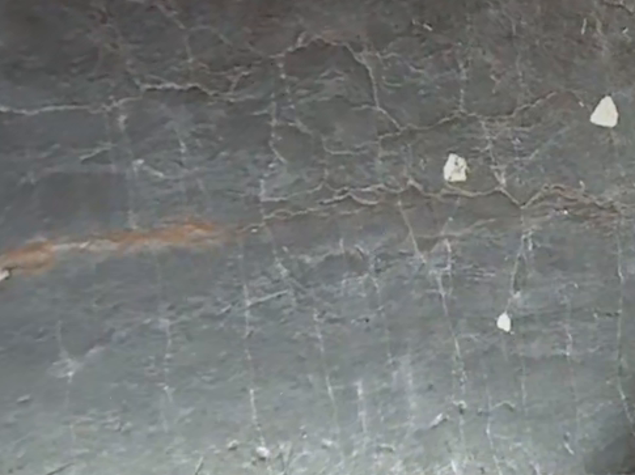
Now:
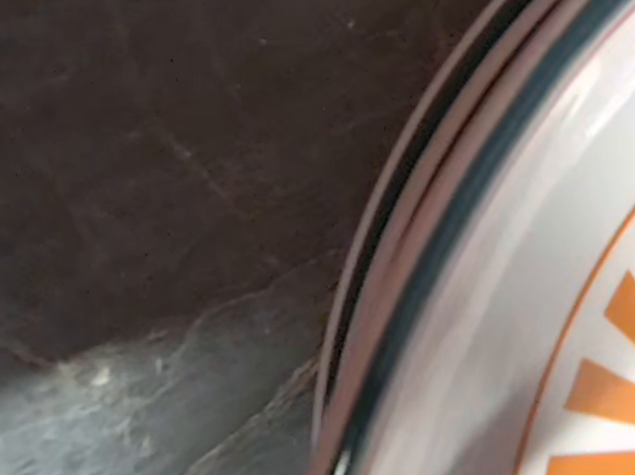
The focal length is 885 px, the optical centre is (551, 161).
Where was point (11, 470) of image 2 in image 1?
out of view
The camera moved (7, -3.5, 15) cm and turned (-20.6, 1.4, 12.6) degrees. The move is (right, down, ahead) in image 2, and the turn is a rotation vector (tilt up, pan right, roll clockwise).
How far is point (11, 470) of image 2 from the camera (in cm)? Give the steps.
Same point in image 1: out of view, so can't triangulate
Depth ≈ 12.5 cm
